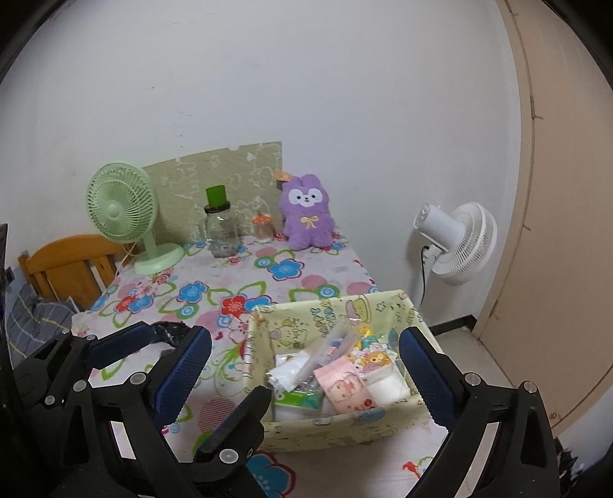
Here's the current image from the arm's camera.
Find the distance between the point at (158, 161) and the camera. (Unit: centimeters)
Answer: ~58 cm
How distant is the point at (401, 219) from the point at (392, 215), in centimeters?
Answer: ~4 cm
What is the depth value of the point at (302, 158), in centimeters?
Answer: ~65 cm
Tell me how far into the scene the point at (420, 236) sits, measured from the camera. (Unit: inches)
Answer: ~33 in
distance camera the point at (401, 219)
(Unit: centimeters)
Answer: ~79 cm
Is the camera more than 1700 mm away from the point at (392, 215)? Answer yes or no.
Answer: no
